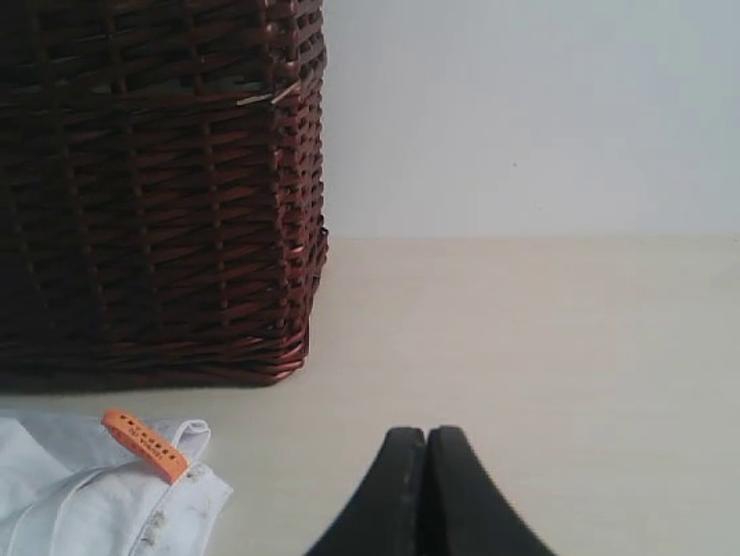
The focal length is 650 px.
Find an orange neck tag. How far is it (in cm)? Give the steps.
Pixel: (127, 430)
Edges: (105, 411), (182, 473)
Size in pixels = sqrt((182 - 105)**2 + (473 - 411)**2) = 99 px
Physical size ~ 5.4 cm
Distance from the camera = focal length * physical size / size in pixels = 650 * 5.4 / 99 = 35.5 cm
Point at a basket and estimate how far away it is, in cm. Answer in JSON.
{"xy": [163, 235], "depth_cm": 40.6}
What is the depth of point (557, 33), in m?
0.598
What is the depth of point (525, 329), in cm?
53.2
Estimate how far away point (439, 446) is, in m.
0.107
